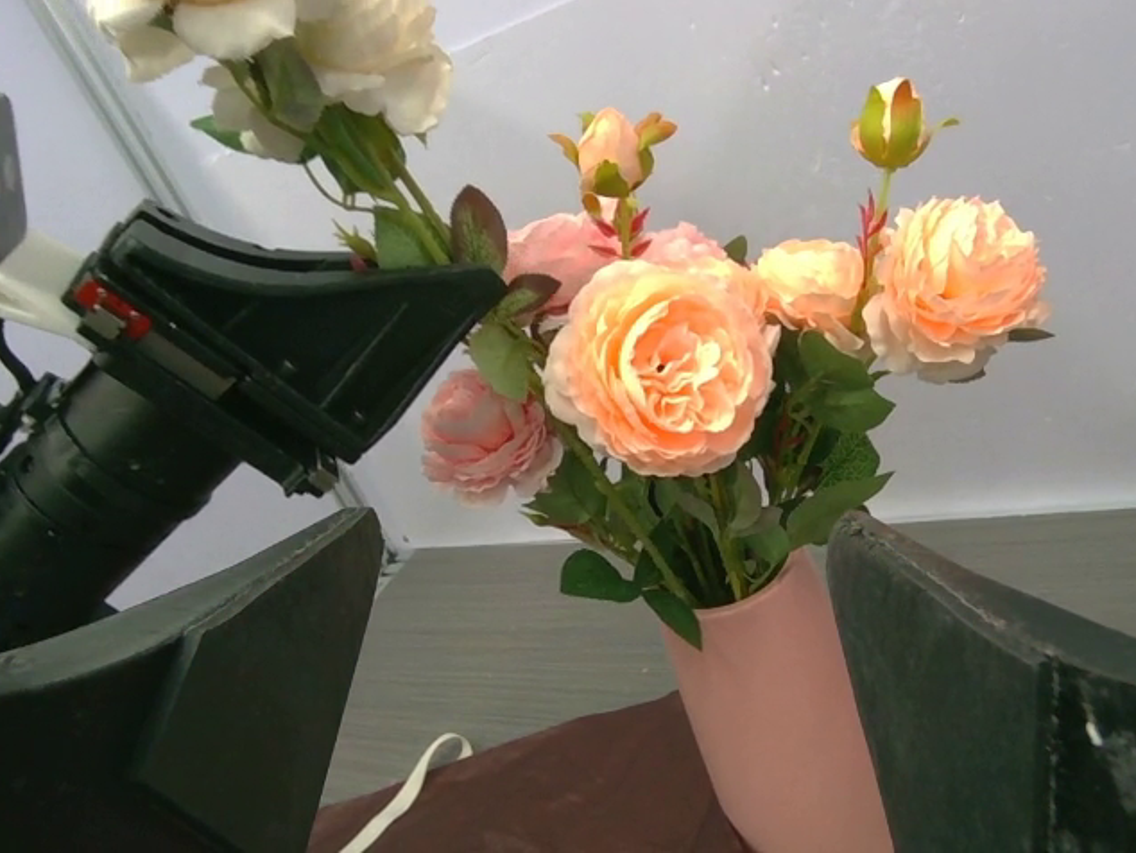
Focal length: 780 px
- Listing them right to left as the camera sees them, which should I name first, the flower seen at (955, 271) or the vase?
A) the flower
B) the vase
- A) the flower
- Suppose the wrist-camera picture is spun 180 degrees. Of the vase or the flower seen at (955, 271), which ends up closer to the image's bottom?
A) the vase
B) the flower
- B) the flower
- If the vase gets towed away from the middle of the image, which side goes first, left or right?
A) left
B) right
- B) right
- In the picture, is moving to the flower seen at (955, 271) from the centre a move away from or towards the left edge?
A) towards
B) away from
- B) away from
